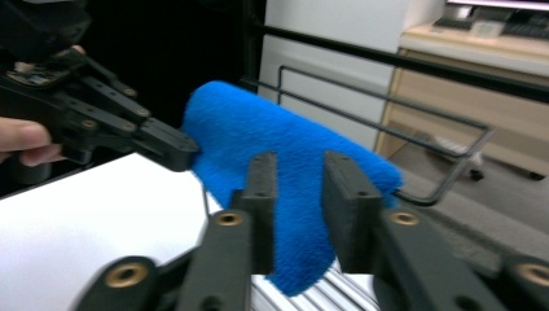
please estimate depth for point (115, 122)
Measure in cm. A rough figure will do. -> 19
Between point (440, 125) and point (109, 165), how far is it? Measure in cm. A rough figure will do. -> 131
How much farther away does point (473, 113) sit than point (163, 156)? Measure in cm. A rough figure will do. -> 97
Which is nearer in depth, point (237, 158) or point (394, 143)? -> point (237, 158)
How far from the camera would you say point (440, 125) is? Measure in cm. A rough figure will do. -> 128
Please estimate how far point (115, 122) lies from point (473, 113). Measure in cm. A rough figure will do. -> 137
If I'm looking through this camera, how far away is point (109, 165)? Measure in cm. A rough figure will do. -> 58
